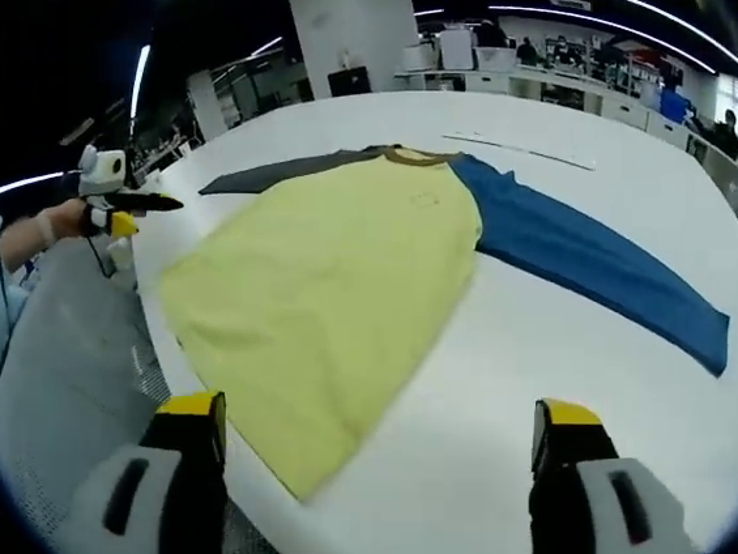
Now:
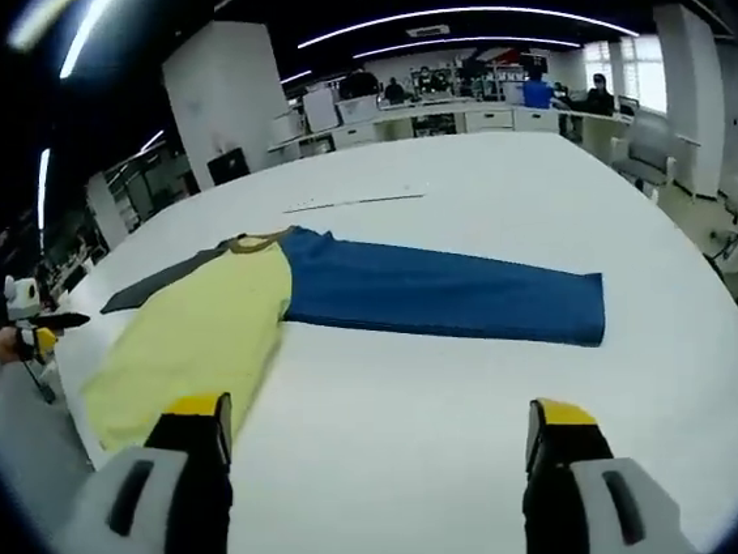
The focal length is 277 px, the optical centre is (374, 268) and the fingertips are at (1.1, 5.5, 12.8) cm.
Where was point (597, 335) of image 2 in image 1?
[720, 367]
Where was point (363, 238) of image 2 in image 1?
[547, 192]
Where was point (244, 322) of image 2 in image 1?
[419, 237]
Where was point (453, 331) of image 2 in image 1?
[637, 317]
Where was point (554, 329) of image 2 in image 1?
[696, 349]
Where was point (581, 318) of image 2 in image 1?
[713, 348]
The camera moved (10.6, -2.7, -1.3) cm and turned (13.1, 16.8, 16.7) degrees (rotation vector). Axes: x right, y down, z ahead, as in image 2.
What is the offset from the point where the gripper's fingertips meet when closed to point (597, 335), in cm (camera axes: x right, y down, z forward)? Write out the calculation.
Match in image 1: (720, 367)
Lens distortion: too large to triangulate
Depth by eye ≈ 15.1 cm
Right of the camera ≈ 16.5 cm
Down from the camera ≈ 4.9 cm
Offset = (right, down, depth) − fingertips = (16.5, 4.9, 15.1) − (1.1, 5.5, 12.8) = (15.4, -0.6, 2.3) cm
Would the fingertips close on that exact spot? no
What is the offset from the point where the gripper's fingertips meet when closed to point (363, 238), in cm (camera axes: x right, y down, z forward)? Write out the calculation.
Match in image 1: (547, 192)
Lens distortion: too large to triangulate
Depth by eye ≈ 37.8 cm
Right of the camera = (x − centre x) × depth / focal length = (363 − 374) × 37.8 / 277 = -1.5 cm
Down from the camera = (y − centre y) × depth / focal length = (238 − 268) × 37.8 / 277 = -4.1 cm
Offset = (right, down, depth) − fingertips = (-1.5, -4.1, 37.8) − (1.1, 5.5, 12.8) = (-2.6, -9.6, 25.0) cm
Would the fingertips close on that exact spot? no
